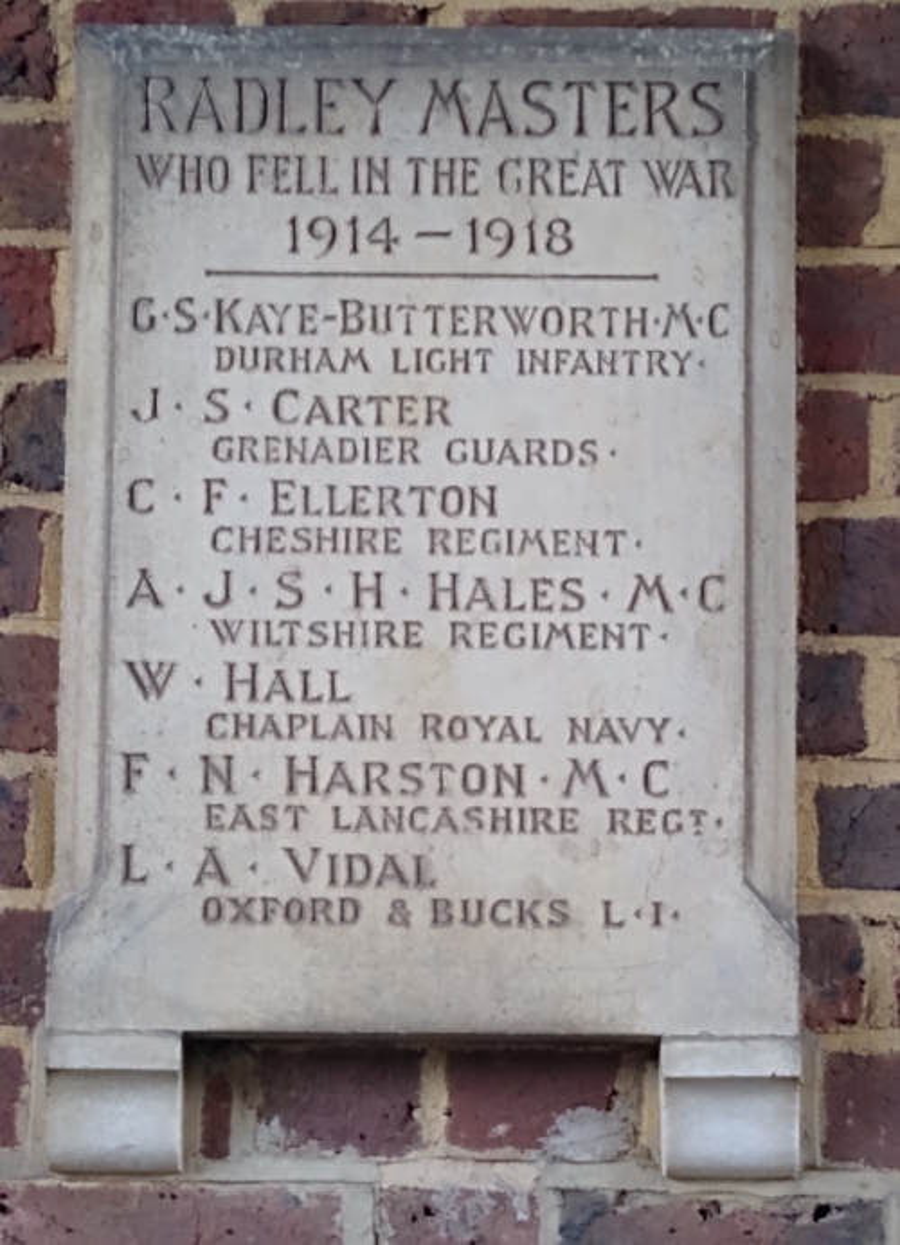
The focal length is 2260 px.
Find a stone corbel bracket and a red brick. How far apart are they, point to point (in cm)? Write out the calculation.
Stone corbel bracket: pixel (114, 1103), depth ≈ 149.3 cm
Red brick: pixel (715, 1220), depth ≈ 152.1 cm
Gap across the image ≈ 40.9 cm
Depth gap = 152.1 − 149.3 = 2.8 cm
Distance = √(gap across the image² + depth gap²) = √(40.9² + 2.8²) = 41.0 cm
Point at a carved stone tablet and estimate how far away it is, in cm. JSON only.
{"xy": [427, 560], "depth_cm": 150.8}
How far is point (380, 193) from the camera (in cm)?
152.6
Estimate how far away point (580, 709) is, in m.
1.502
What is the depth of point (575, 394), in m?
1.514
